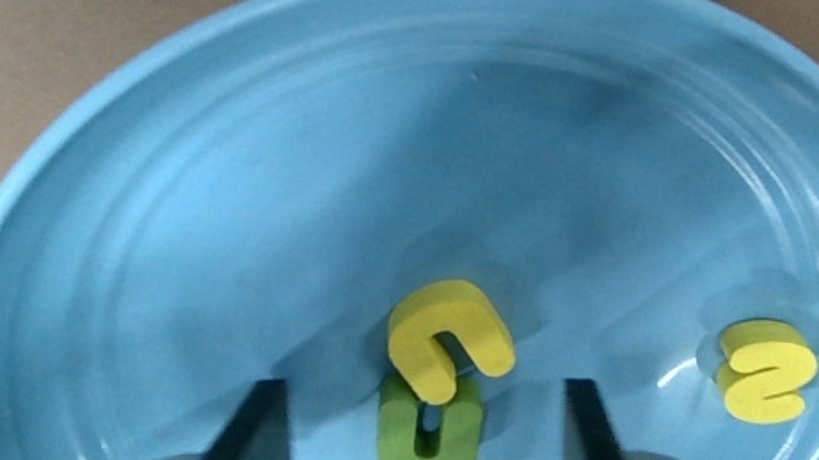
Shift the hand to face the blue plate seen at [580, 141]: how much over and up or down?
1) 3.3 cm to the left, 6.6 cm down 2) 3.3 cm to the right, 6.6 cm down 3) 3.3 cm to the right, 6.6 cm up 4) 3.3 cm to the left, 6.6 cm up
3) 3.3 cm to the right, 6.6 cm up
What's the distance to the blue plate from the camera position?
1) 13.8 cm 2) 8.2 cm
1) 13.8 cm
